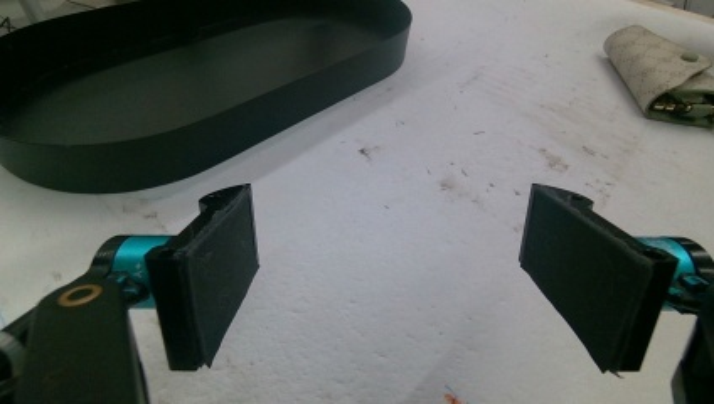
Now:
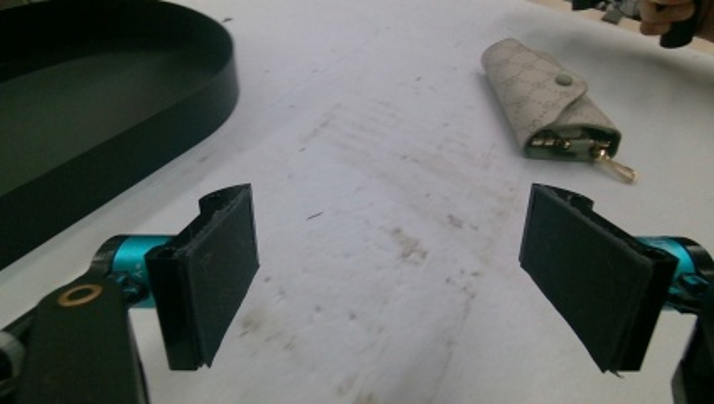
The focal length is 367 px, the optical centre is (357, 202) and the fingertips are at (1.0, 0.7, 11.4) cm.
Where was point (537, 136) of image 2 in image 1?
[660, 100]
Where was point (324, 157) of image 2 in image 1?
[479, 98]
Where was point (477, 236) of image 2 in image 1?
[608, 162]
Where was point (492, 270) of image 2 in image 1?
[622, 183]
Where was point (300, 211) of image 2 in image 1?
[467, 129]
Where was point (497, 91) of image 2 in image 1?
[620, 68]
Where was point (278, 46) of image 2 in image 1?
[427, 22]
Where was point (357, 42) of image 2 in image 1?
[491, 25]
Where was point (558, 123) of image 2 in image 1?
[682, 88]
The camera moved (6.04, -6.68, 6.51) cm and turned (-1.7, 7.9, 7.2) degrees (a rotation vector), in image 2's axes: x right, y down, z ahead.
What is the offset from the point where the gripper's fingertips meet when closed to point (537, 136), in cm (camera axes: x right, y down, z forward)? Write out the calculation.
Match in image 1: (660, 100)
Lens distortion: small
Corrected for the turn = (660, 100) rotated by (1.7, -7.9, -7.2) degrees = (572, 67)
Shift in y = 67 - 136 = -69 px
Pixels from centre = 67 - 202 = -135 px
Depth = (focal length · move down - pixels from centre · move ahead) / shift = (367 · (-6.68) - (-135) · 6.51) / (-69) = (-2451.56 - (-878.85)) / (-69) = -1572.71 / (-69) = 22.8 cm
Right of the camera = (x - centre x) · depth / focal length = (537 - 357) · 22.8 / 367 = 11.2 cm
Down from the camera = (y - centre y) · depth / focal length = (136 - 202) · 22.8 / 367 = -4.1 cm
Offset = (right, down, depth) - fingertips = (11.2, -4.1, 22.8) - (1.0, 0.7, 11.4) = (10.2, -4.8, 11.4) cm
Between the fingers? no
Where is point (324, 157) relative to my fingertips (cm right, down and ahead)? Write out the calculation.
Match in image 1: (479, 98)
Lens distortion: small
Corrected for the turn = (479, 98) rotated by (1.7, -7.9, -7.2) degrees = (412, 79)
Shift in x = 412 - 324 = 88 px
Pixels from centre = 412 - 357 = 55 px
Depth = (focal length · move right - pixels from centre · move ahead) / shift = (367 · 6.04 - 55 · 6.51) / 88 = (2216.68 - 358.05) / 88 = 1858.63 / 88 = 21.1 cm
Right of the camera = (x - centre x) · depth / focal length = (324 - 357) · 21.1 / 367 = -1.9 cm
Down from the camera = (y - centre y) · depth / focal length = (157 - 202) · 21.1 / 367 = -2.6 cm
Offset = (right, down, depth) - fingertips = (-1.9, -2.6, 21.1) - (1.0, 0.7, 11.4) = (-2.9, -3.3, 9.7) cm
Between the fingers? no
